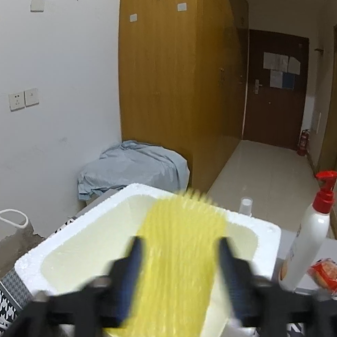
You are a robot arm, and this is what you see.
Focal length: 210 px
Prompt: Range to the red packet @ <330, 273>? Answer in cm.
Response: 24.1 cm

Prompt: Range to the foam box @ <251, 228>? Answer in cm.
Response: 17.4 cm

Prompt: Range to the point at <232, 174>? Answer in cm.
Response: 234.7 cm

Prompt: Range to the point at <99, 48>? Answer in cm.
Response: 117.3 cm

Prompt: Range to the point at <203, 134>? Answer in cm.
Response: 153.6 cm

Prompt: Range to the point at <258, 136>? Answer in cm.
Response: 347.1 cm

